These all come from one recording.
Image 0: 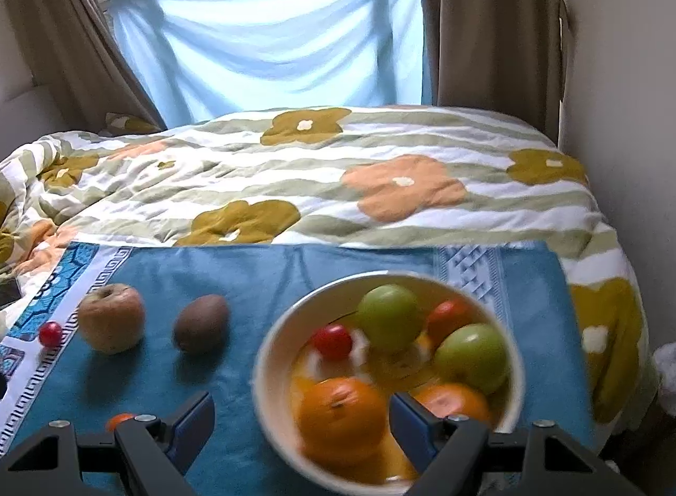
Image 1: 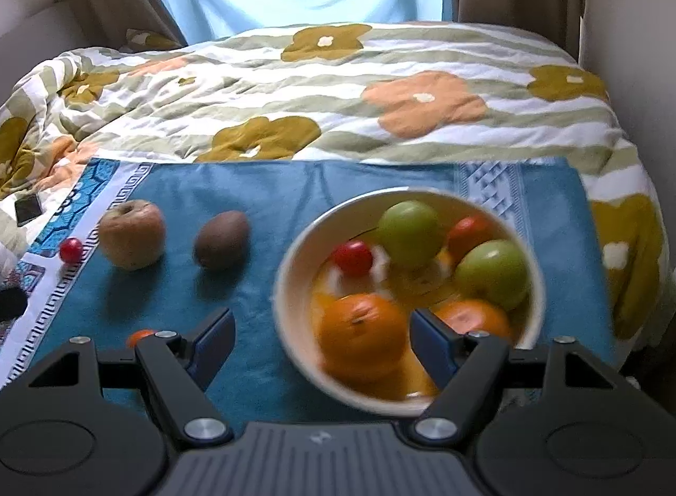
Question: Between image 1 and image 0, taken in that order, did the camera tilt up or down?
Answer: Up.

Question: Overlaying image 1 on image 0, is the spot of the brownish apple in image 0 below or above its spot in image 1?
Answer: Below.

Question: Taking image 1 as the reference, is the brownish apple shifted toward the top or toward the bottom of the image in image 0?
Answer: Toward the bottom.

